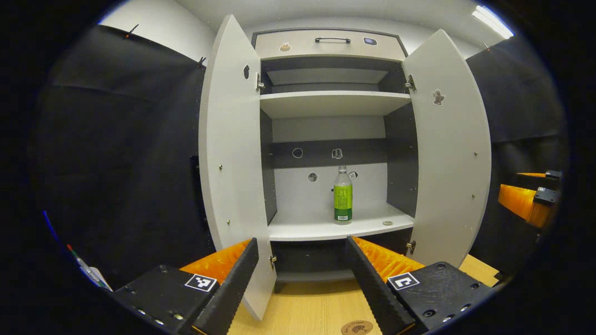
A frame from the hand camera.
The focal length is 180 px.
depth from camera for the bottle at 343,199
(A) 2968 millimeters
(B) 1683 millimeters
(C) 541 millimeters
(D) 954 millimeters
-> (C)
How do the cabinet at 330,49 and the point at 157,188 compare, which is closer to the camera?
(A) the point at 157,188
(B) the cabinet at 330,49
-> (B)
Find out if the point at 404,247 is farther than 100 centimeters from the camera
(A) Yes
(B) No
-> (B)
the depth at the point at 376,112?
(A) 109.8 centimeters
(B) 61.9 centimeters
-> (B)
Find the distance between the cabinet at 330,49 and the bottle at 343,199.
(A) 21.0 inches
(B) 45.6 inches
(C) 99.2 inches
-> (A)
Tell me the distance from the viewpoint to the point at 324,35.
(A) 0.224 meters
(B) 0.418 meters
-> (B)
